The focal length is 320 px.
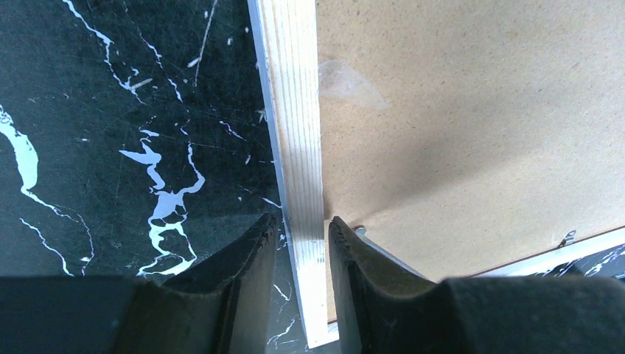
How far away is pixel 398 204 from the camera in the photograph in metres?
0.16

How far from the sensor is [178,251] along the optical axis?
15.6 centimetres

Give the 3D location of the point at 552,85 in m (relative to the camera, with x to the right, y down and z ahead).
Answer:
(0.107, -0.041, 0.137)

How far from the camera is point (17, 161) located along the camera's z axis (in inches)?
4.16

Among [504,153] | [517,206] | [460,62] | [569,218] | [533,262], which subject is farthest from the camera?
[533,262]

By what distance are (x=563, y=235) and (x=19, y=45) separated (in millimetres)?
337

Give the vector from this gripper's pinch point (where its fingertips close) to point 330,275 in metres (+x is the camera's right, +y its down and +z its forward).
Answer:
(0.016, 0.039, 0.040)

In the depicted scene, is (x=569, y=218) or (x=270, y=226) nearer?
(x=270, y=226)

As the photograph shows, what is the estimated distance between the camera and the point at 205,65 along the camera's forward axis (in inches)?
4.04

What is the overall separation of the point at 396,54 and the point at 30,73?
0.366ft

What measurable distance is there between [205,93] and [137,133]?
28 mm

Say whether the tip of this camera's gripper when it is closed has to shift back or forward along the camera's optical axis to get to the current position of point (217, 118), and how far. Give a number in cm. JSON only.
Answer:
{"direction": "back", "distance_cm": 3.3}

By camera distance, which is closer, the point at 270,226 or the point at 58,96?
the point at 58,96

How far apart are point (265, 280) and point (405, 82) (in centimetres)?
8.7

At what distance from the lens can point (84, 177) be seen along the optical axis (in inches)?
4.57

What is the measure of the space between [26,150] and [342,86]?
4.23 inches

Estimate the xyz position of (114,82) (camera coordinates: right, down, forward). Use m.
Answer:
(-0.060, -0.030, 0.098)

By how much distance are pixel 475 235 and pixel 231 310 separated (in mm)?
194

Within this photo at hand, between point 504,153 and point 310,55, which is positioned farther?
point 504,153

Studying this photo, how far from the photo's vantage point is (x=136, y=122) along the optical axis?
0.356 feet

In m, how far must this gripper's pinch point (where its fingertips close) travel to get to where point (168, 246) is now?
0.07

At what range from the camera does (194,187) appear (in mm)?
134

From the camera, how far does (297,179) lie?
12.3 cm

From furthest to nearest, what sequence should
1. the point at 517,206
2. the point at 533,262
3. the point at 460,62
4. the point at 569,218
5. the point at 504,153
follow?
1. the point at 533,262
2. the point at 569,218
3. the point at 517,206
4. the point at 504,153
5. the point at 460,62

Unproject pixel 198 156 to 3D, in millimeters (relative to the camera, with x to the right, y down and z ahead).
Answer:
(-42, -9, 124)

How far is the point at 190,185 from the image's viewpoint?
5.20 inches

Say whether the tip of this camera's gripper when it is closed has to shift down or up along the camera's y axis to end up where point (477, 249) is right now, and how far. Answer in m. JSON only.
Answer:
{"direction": "down", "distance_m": 0.031}
